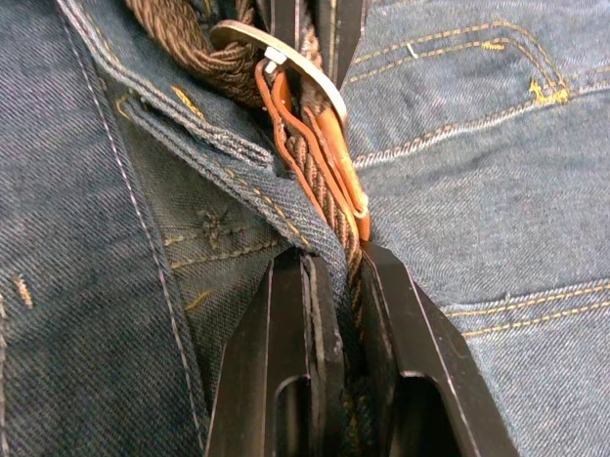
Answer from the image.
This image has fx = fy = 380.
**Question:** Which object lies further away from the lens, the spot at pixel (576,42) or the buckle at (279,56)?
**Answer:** I think the spot at pixel (576,42).

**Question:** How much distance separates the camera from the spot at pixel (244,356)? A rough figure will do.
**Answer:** That's 6 centimeters.

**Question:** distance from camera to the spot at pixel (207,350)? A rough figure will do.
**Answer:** Looks like 9 centimeters.

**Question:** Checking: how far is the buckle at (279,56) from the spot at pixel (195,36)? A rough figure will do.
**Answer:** ~3 centimeters

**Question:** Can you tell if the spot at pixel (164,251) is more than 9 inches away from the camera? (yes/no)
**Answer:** no

